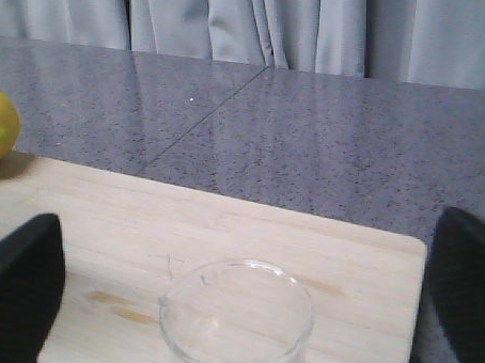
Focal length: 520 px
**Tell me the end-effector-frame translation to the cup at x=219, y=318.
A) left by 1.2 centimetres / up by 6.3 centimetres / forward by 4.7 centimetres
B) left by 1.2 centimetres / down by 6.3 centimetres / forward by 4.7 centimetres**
B

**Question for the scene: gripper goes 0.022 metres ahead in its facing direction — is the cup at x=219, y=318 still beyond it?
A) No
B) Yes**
B

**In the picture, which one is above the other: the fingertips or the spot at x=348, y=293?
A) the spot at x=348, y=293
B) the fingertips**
B

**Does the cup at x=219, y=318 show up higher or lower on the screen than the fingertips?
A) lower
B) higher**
A

